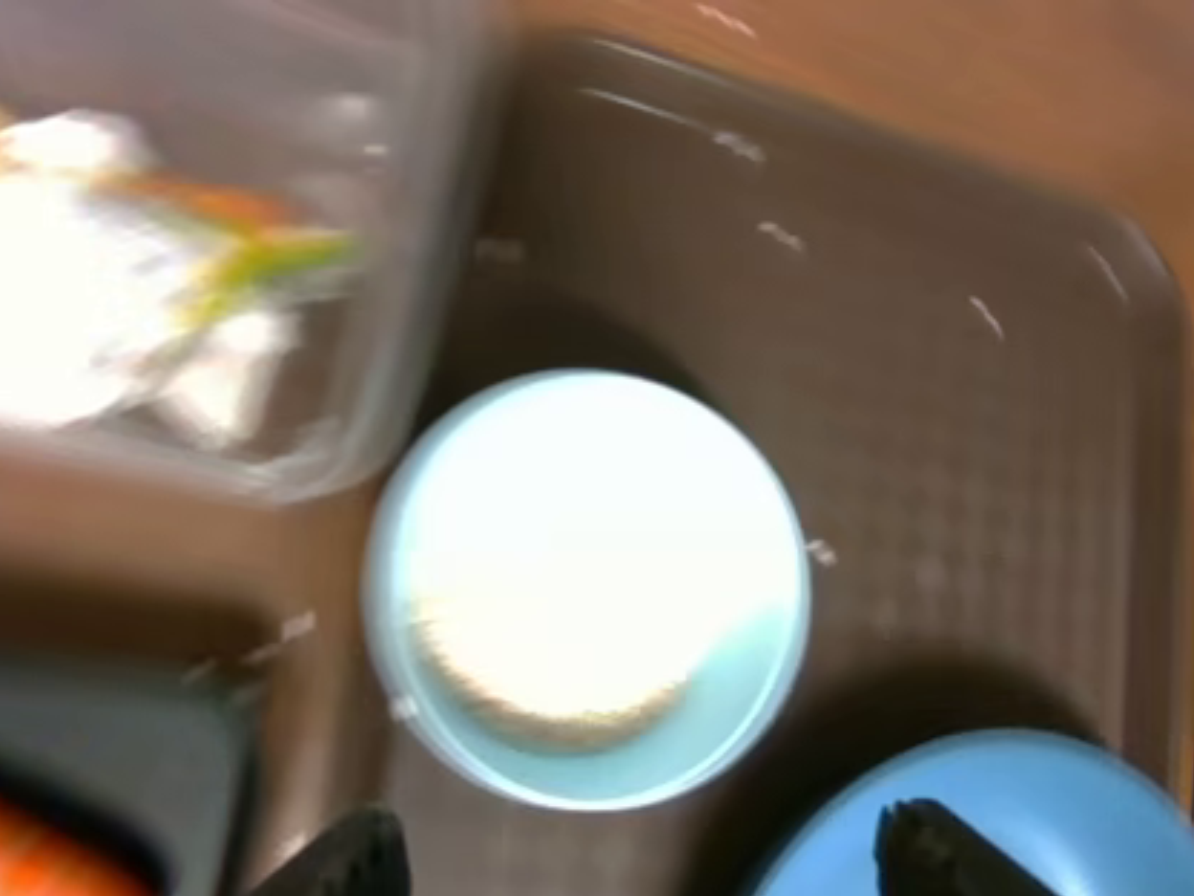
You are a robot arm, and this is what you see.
Input: Swinging the camera left or right would put the blue plate near (1077, 817) farther from the centre of view. Which is it?
Output: left
Input: A hand reaching in from which edge of the photo is more likely to knock the blue plate near (1077, 817), left or right?
Output: right
